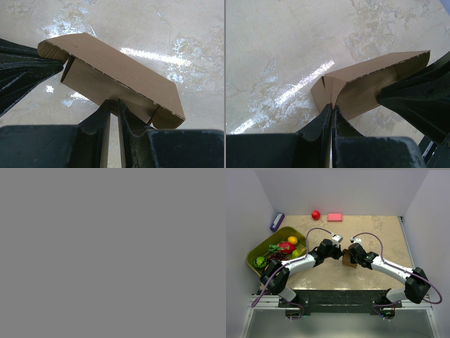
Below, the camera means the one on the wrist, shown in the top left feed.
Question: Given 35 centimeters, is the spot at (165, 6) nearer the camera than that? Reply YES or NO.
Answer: YES.

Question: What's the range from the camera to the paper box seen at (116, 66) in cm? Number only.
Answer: 12

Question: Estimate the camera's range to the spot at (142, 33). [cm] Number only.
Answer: 23

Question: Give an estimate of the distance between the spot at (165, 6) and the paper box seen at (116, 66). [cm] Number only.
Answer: 17

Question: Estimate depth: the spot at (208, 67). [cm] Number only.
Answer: 23

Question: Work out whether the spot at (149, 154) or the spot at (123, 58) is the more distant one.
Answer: spot at (123, 58)

